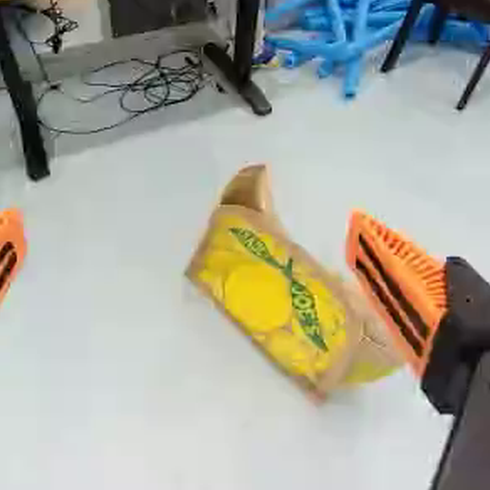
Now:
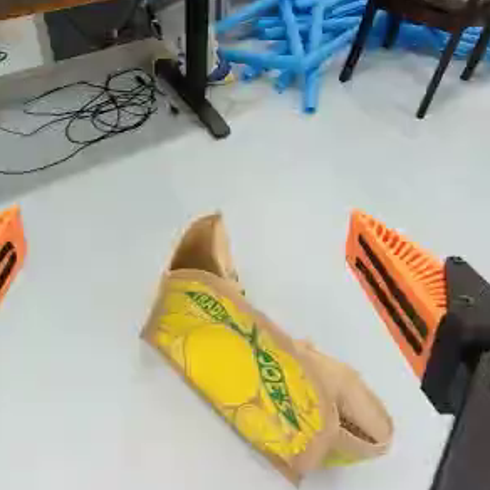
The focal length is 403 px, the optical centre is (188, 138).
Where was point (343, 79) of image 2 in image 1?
[384, 70]
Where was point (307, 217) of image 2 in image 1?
[341, 189]
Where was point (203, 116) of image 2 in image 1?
[247, 95]
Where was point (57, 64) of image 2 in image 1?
[115, 41]
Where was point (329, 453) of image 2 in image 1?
[353, 370]
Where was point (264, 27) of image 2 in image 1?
[309, 18]
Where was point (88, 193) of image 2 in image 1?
[139, 154]
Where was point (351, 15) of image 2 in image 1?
[396, 10]
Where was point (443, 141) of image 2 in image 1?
[481, 133]
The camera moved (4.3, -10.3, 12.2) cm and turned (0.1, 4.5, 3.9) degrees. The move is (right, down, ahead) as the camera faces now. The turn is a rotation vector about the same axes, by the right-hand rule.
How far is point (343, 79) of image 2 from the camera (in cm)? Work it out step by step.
In image 1: (384, 70)
Lens distortion: small
Without the rotation = (384, 70) rotated by (-0.1, -4.5, -3.9) degrees = (341, 61)
Disparity in y = 61 − 79 = -18 px
Pixels from centre = 61 − 138 = -77 px
Depth = (focal length × move down − pixels from centre × move ahead) ÷ disparity = (403 × (-10.3) − (-77) × 12.2) ÷ (-18) = (-4150.9 − (-939.4)) ÷ (-18) = -3211.5 ÷ (-18) = 178.4 cm
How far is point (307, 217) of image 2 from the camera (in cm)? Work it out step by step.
In image 1: (341, 189)
Lens distortion: small
Without the rotation = (341, 189) rotated by (-0.1, -4.5, -3.9) degrees = (309, 179)
Disparity in y = 179 − 217 = -38 px
Pixels from centre = 179 − 138 = 41 px
Depth = (focal length × move down − pixels from centre × move ahead) ÷ disparity = (403 × (-10.3) − 41 × 12.2) ÷ (-38) = (-4150.9 − 500.2) ÷ (-38) = -4651.1 ÷ (-38) = 122.4 cm
